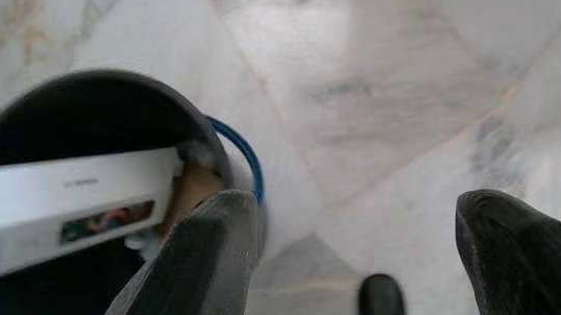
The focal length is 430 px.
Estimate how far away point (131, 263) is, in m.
0.630
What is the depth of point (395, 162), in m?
0.657
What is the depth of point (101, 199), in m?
0.510
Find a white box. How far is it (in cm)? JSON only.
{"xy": [80, 201], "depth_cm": 49.0}
